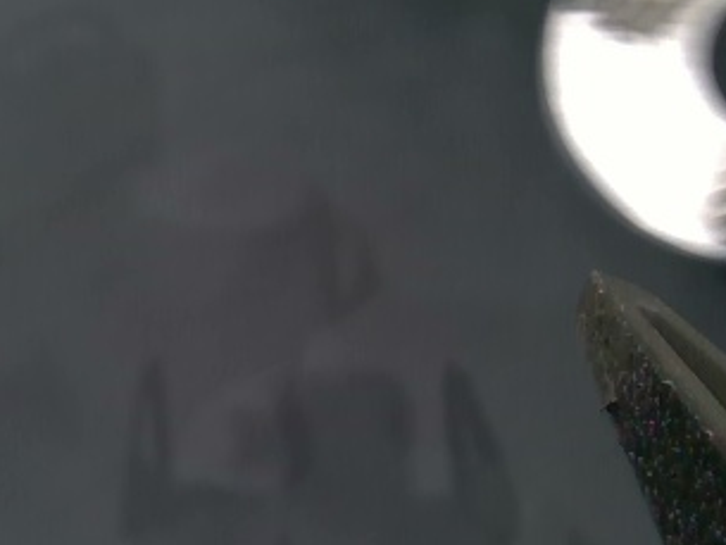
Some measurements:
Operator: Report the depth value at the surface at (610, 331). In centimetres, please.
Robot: 12.6 centimetres
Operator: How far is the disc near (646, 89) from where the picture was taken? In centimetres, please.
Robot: 28.4 centimetres
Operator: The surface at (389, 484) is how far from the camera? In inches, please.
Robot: 10.4 inches
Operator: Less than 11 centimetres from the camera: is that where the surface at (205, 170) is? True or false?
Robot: false
